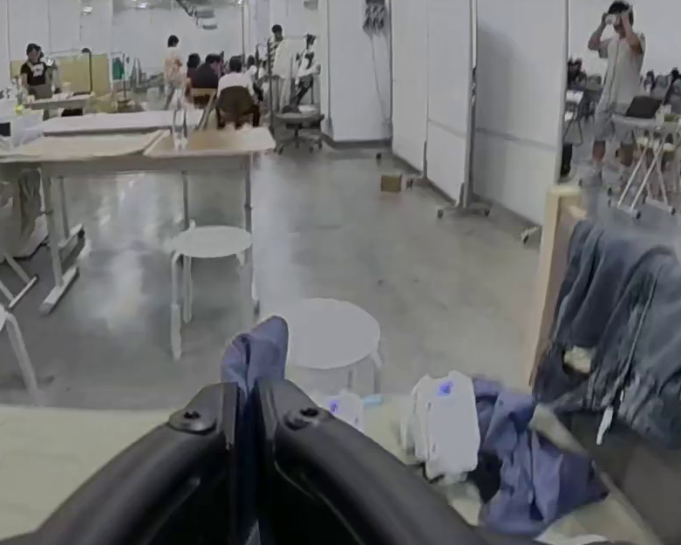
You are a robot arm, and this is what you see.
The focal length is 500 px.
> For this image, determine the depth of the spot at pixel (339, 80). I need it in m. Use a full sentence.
The spot at pixel (339, 80) has a depth from the camera of 5.47 metres.
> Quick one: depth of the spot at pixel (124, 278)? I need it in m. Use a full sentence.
The spot at pixel (124, 278) appears at a camera distance of 2.52 metres.
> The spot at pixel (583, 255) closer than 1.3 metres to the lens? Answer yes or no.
Yes.
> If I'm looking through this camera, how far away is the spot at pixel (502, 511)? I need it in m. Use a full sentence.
The distance from the camera to the spot at pixel (502, 511) is 0.65 metres.
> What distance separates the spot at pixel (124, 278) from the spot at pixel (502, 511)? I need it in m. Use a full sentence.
The segment joining the spot at pixel (124, 278) and the spot at pixel (502, 511) has a length of 2.35 metres.
